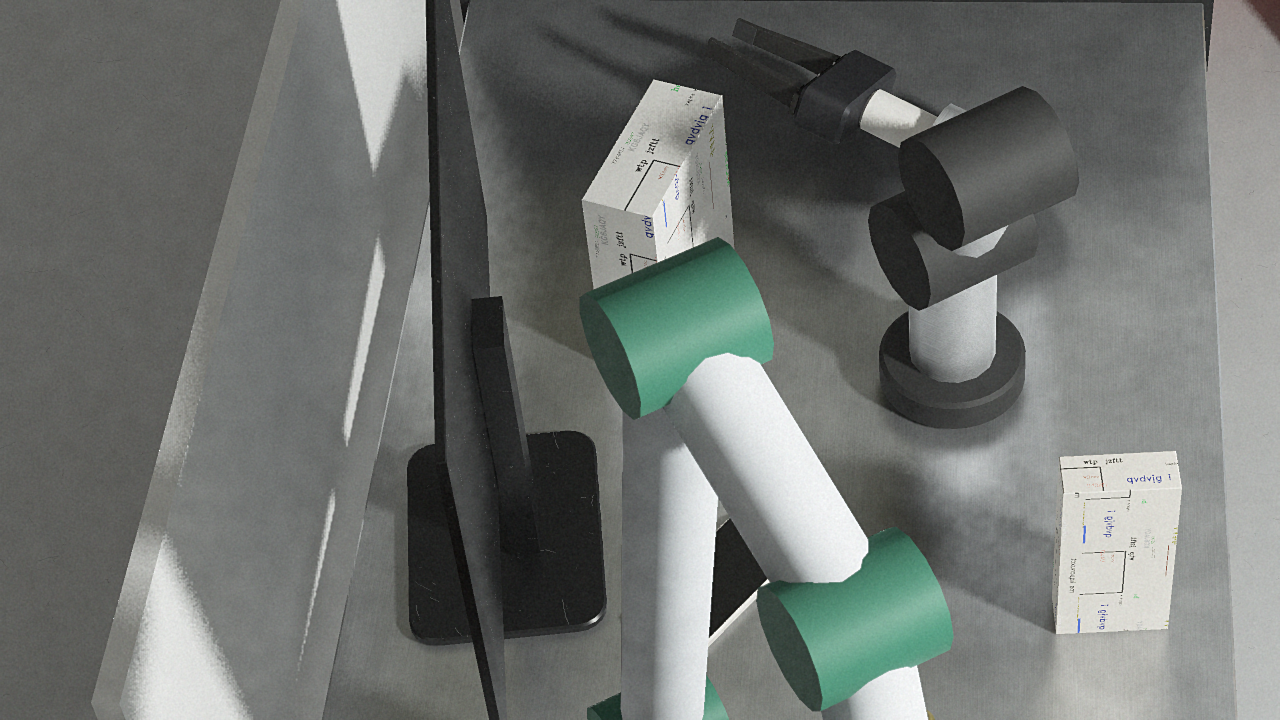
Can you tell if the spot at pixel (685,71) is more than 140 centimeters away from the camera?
Yes.

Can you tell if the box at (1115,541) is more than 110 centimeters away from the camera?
Yes.

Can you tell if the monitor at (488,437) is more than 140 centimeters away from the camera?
Yes.

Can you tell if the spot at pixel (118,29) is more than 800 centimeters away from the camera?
No.

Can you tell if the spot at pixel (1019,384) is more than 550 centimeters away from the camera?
No.

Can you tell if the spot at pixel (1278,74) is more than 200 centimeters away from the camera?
Yes.

